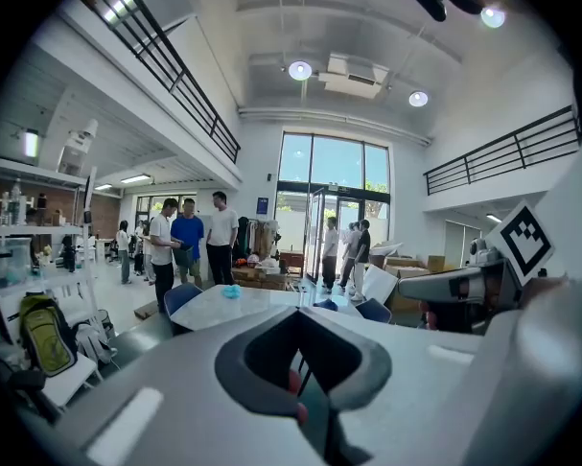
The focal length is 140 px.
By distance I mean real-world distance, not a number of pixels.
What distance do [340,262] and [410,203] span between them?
2766 millimetres

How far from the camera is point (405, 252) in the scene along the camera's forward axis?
347.1 centimetres

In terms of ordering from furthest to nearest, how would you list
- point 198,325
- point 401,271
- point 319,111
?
1. point 319,111
2. point 401,271
3. point 198,325

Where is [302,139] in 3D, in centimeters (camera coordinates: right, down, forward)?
(33.4, -284.6, 396.9)

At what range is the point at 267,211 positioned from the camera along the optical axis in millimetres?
3736

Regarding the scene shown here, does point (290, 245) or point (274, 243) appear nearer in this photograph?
point (274, 243)

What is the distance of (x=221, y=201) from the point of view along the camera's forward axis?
82.70 inches

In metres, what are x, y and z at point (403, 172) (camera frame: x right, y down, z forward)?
(3.372, -1.874, 3.535)

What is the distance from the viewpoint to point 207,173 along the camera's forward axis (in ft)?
8.437

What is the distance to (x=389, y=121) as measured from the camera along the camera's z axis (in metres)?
3.238

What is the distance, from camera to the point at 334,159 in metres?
3.940

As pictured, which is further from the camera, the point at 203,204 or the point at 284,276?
the point at 203,204

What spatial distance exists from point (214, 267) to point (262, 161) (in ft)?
9.938

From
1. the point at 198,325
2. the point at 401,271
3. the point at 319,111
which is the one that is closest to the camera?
the point at 198,325

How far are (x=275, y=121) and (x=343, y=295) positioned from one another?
16.617 ft

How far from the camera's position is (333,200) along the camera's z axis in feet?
12.908

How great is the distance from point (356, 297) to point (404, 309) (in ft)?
3.108

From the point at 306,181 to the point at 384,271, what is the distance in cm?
300.1

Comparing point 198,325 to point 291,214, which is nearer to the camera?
point 198,325

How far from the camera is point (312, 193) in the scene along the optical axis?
12.897 ft

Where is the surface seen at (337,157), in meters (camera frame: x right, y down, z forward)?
(1.387, -2.260, 3.938)

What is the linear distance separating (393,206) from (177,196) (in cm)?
678.6

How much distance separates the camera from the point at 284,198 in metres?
4.002
